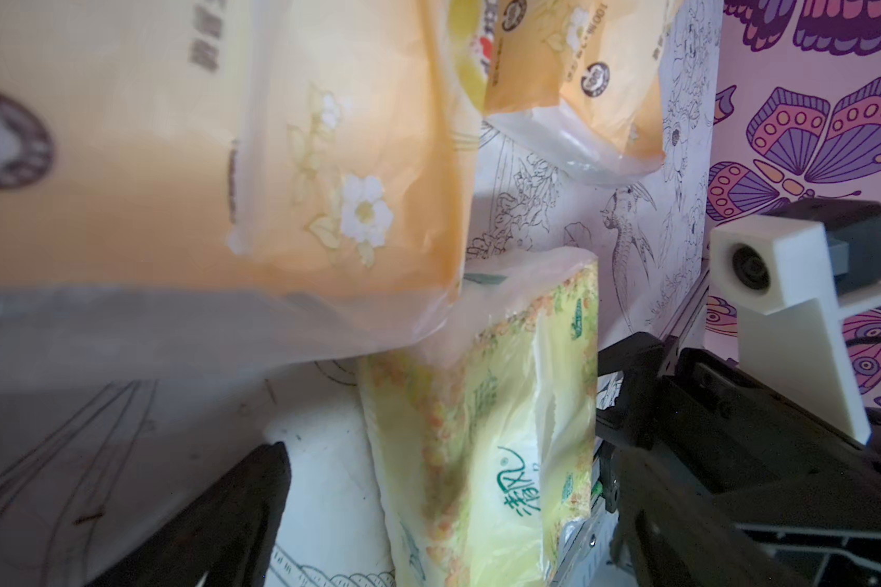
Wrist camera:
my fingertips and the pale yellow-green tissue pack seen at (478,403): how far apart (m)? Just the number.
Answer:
0.018
